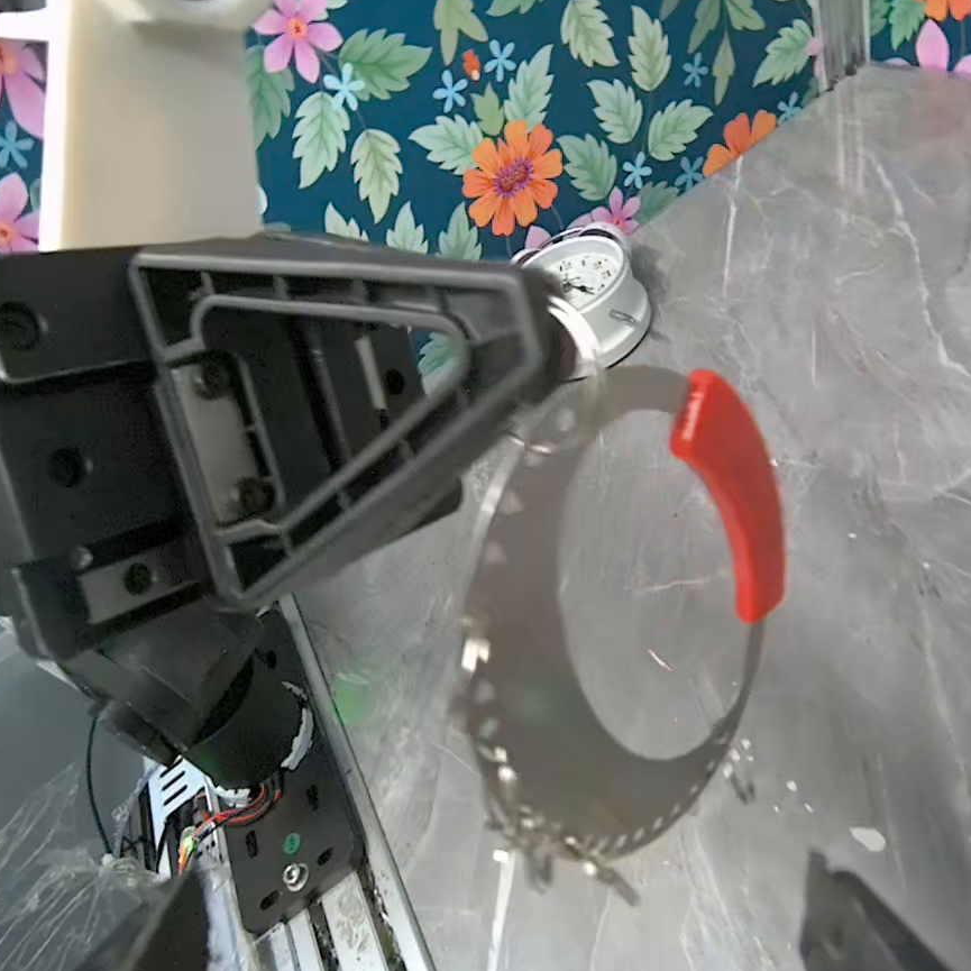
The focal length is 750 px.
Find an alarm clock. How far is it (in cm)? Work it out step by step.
Position in the image: (588, 284)
Edges: (559, 235), (644, 340)
Size in the image = sqrt((644 - 559)^2 + (340 - 235)^2) = 135 px
Real size: about 11.6 cm
Distance = focal length * real size / size in the image = 750 * 11.6 / 135 = 64.4 cm
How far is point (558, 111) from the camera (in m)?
0.710
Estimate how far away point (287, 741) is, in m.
0.440
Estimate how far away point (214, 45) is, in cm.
17.1
